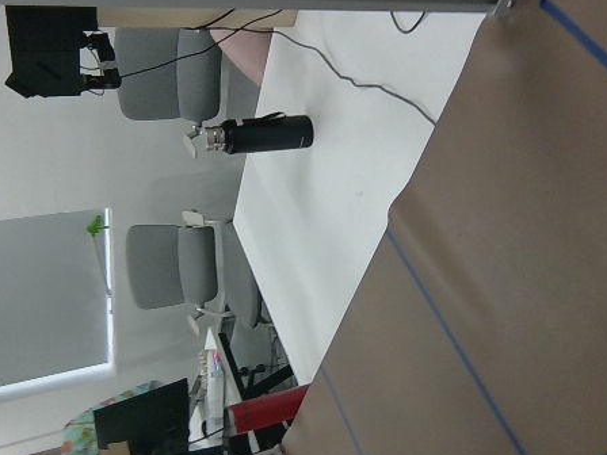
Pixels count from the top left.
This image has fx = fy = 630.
**Question:** does the spot at pixel <354, 264> exceed 8ft in distance from the camera
(yes/no)
**Answer:** no

**Question:** Say which is more distant from the camera: the spot at pixel <569, 127> or the spot at pixel <68, 79>.
**Answer:** the spot at pixel <68, 79>

**Question:** Which is the more faraway one, the spot at pixel <481, 115> or the spot at pixel <283, 264>?
**Answer:** the spot at pixel <283, 264>

